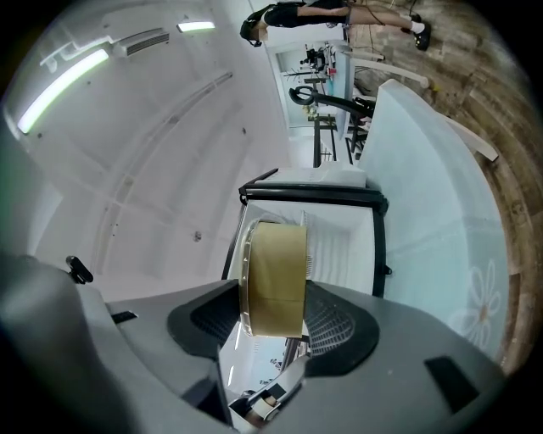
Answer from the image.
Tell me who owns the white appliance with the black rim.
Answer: I can't tell from the photo who owns it.
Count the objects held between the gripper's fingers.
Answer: The gripper is holding one object.
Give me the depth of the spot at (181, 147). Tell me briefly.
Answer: The spot at (181, 147) is at a depth of 6.6 feet.
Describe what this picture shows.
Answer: A gripper holds a yellowish object in front of an open white compartment with a black rim, in a white-walled room with a wood-look floor, ceiling lights and a person in dark clothes in the background, all seen sideways.
